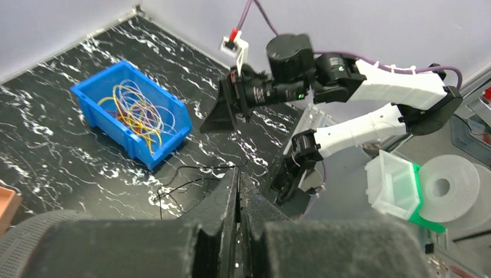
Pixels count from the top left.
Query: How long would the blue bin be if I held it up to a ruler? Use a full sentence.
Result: The longest measurement of the blue bin is around 25.9 cm.
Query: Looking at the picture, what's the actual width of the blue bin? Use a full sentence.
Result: The width across the blue bin works out to 16.7 cm.
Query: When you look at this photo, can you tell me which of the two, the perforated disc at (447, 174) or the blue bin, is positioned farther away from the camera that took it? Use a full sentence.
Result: As for the perforated disc at (447, 174) and the blue bin, the farther away is the perforated disc.
